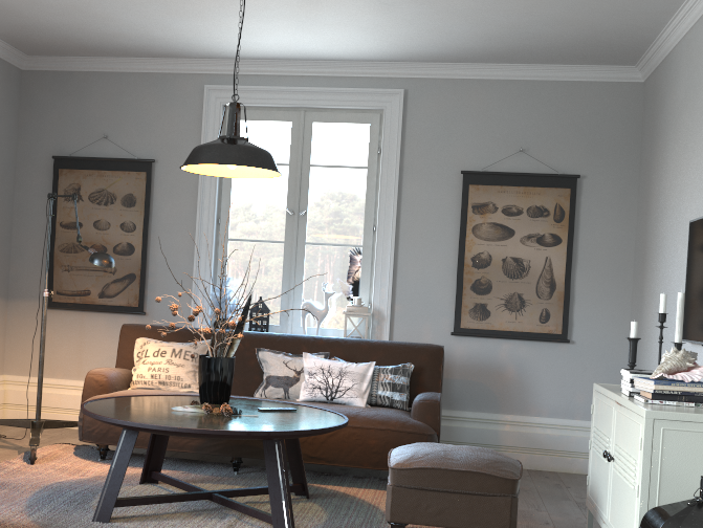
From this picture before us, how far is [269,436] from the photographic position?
3.96 metres

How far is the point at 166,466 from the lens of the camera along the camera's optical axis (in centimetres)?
544

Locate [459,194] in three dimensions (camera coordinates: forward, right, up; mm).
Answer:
(6518, 743, 480)

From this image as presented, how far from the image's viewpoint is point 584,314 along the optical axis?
21.0 ft

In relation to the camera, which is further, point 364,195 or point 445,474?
point 364,195

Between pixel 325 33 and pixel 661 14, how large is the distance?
6.45ft

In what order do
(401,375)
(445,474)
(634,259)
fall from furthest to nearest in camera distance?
1. (634,259)
2. (401,375)
3. (445,474)

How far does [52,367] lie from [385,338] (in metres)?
2.48

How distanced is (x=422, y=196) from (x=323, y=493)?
7.85 feet

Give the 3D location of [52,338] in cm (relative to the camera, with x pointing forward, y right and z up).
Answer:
(678, -222, -56)

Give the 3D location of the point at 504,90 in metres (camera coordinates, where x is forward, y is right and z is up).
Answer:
(6.52, 1.04, 1.19)

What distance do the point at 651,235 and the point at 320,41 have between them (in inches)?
95.3

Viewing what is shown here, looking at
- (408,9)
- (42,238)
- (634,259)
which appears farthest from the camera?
(42,238)

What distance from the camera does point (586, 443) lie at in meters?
6.31

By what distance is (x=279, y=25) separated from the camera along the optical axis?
5783 millimetres

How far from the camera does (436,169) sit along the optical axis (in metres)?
6.54

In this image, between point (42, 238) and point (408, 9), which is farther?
point (42, 238)

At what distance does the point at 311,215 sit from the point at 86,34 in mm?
1966

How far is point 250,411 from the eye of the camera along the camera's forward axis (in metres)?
4.59

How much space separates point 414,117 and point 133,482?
10.5ft

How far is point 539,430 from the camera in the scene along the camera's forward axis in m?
6.37

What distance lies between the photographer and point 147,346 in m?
5.93

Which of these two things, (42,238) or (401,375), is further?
(42,238)
